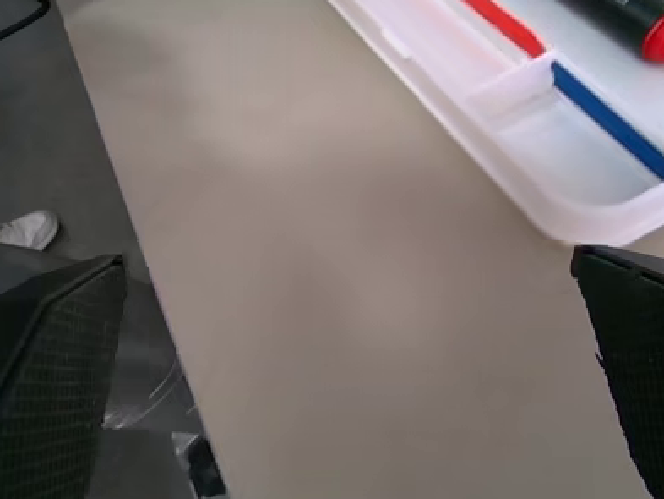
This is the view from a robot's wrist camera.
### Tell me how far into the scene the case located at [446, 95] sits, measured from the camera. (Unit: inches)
Approx. 9 inches

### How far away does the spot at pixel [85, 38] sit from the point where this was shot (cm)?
Approx. 31 centimetres

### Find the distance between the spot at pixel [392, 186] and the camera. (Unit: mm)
Approx. 223 millimetres

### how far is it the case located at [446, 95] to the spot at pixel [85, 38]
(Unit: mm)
Approx. 189 millimetres

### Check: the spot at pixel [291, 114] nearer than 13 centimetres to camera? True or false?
False

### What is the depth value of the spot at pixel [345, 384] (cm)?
Approx. 19 centimetres

